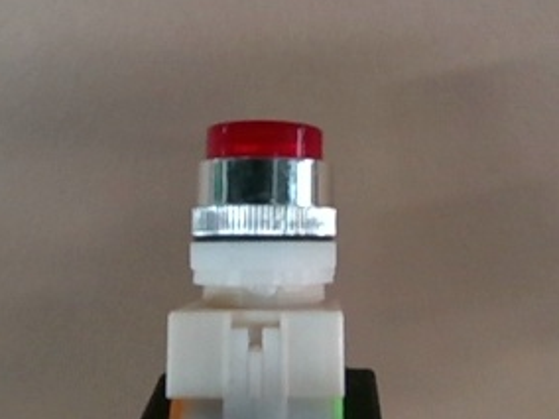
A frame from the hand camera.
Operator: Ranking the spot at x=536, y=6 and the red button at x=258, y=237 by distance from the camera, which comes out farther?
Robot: the spot at x=536, y=6
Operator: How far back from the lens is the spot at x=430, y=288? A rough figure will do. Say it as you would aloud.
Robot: twenty-two centimetres
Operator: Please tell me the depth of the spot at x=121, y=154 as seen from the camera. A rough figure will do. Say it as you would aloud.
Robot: twenty-two centimetres
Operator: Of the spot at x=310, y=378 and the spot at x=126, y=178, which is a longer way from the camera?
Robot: the spot at x=126, y=178
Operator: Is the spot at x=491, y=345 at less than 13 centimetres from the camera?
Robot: no
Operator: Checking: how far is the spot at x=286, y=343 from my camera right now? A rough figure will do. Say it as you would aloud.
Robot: thirteen centimetres
